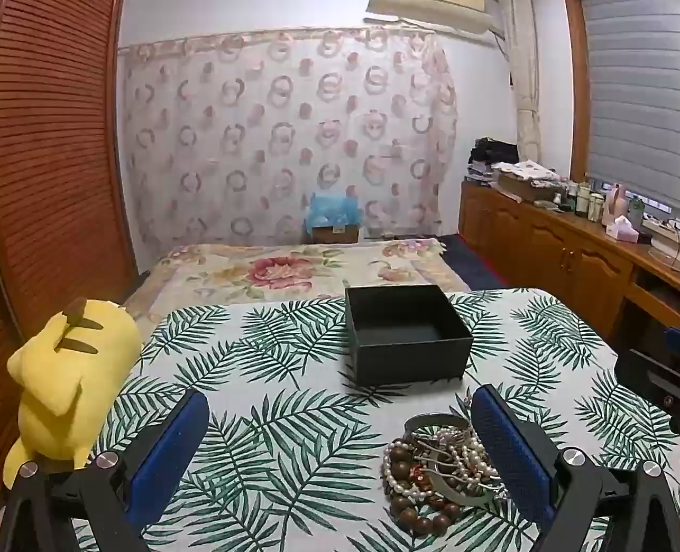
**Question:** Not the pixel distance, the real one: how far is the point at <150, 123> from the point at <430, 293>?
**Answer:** 2.21 metres

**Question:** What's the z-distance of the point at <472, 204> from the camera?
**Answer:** 2.19 metres

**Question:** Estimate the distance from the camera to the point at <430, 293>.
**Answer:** 0.43 metres

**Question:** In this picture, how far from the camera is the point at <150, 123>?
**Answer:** 1.77 metres

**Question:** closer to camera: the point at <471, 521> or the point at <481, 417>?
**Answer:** the point at <481, 417>

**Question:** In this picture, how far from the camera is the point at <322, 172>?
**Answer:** 2.15 metres

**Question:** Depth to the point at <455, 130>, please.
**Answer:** 2.12 metres

